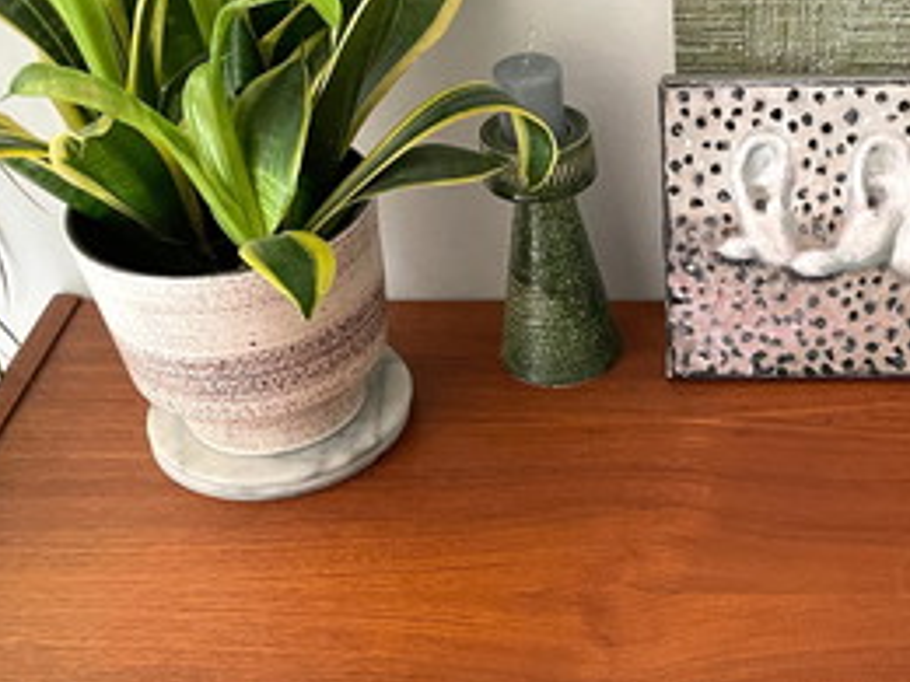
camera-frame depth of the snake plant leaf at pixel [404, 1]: 1.22 m.
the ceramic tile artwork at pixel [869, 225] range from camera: 1.27 m.
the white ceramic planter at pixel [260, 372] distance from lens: 1.21 m.
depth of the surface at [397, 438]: 1.29 m.
